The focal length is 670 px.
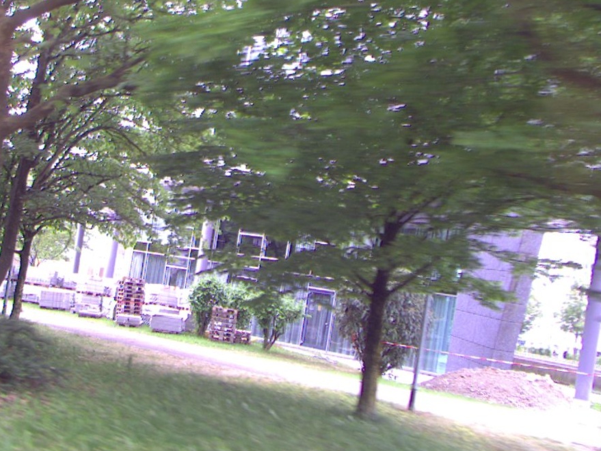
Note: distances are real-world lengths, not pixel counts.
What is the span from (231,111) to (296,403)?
725cm

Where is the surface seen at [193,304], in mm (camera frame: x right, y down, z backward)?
(-3660, 2558, -22558)

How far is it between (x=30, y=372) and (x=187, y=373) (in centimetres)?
522

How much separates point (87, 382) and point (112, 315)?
683 inches

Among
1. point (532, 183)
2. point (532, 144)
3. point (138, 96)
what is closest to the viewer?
point (532, 144)

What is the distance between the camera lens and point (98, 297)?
91.3 feet

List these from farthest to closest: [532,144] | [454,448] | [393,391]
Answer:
[393,391] → [454,448] → [532,144]

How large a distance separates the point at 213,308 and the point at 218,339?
1057 millimetres

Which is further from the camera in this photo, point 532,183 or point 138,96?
point 532,183

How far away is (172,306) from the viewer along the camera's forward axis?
84.3ft

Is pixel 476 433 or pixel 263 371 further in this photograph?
pixel 263 371

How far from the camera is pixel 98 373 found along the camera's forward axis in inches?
404

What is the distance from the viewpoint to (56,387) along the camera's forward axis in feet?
26.9

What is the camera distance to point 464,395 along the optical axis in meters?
16.9

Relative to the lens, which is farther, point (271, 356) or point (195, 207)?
point (271, 356)

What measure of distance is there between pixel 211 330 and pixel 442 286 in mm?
11381

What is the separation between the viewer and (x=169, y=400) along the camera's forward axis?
27.5 feet

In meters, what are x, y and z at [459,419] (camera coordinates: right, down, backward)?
(2.80, 3.36, -12.38)

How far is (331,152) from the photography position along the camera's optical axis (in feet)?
16.4

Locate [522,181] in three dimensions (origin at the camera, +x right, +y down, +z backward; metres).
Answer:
(1.46, -0.27, -4.83)

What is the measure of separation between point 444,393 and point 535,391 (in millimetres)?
2155

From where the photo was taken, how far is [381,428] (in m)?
9.19

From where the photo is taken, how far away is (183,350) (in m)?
17.8
